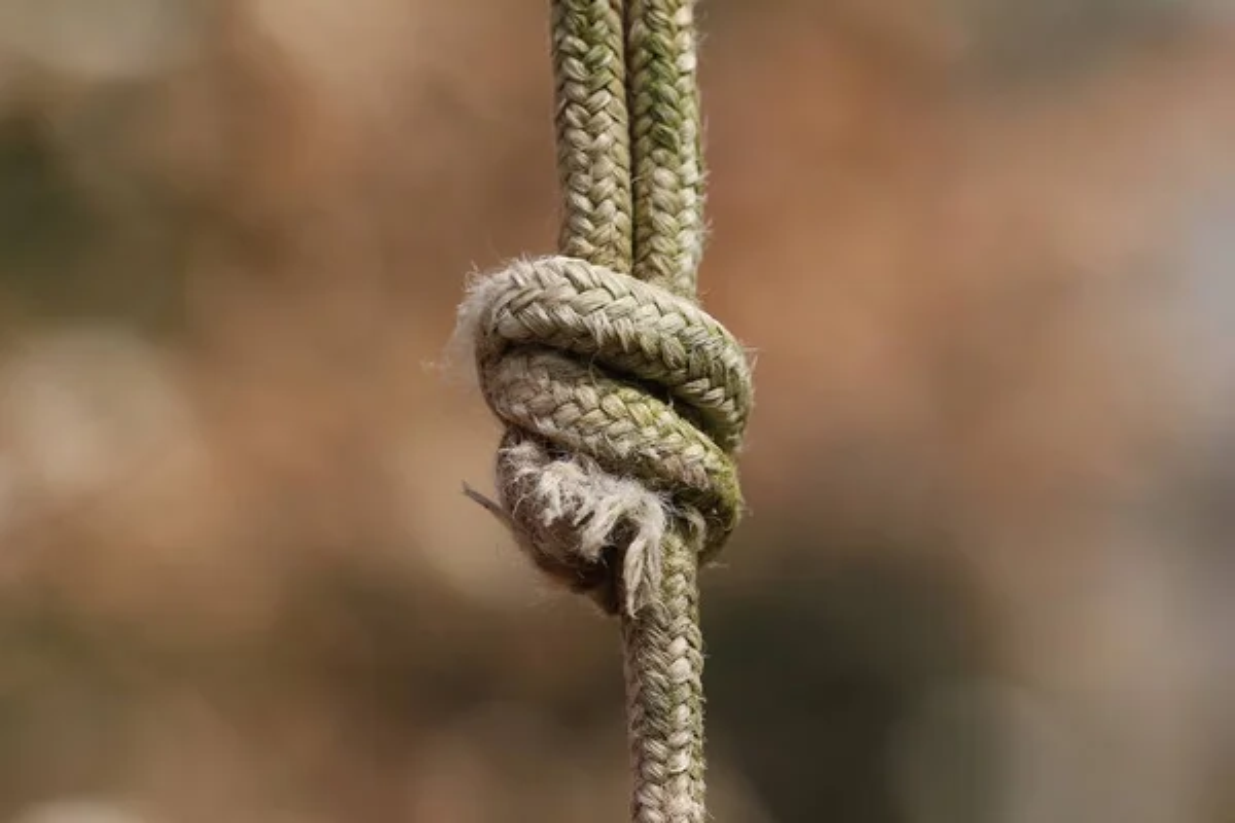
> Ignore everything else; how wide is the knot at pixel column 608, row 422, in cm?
3.2 cm
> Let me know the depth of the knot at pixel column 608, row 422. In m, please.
0.184 m
